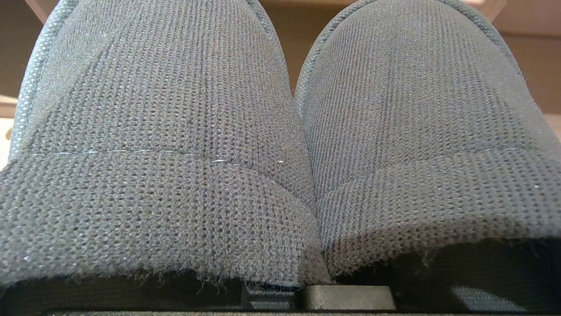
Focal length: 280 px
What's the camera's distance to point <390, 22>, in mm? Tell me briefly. Close to 99 millimetres.
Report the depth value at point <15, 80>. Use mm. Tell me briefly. It's about 778 millimetres away.
